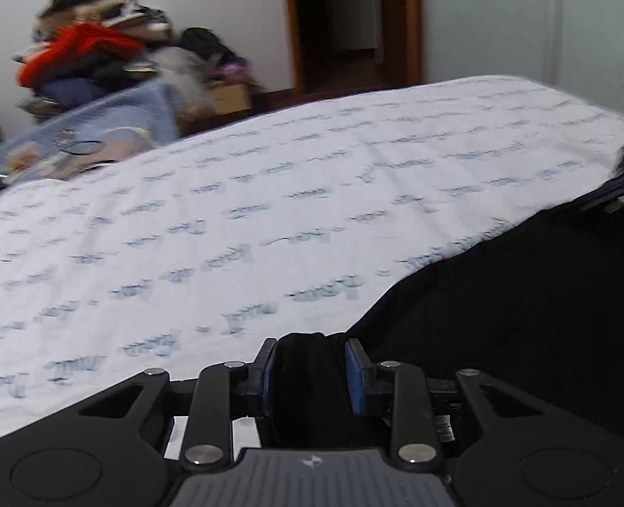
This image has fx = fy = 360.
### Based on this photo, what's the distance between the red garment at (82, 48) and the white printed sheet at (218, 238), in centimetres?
Around 181.4 cm.

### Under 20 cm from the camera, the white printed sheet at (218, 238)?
No

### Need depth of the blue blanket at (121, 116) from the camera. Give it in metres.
Maybe 0.885 m.

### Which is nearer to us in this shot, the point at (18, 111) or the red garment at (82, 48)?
the red garment at (82, 48)

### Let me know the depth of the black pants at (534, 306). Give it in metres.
Depth: 0.193 m.

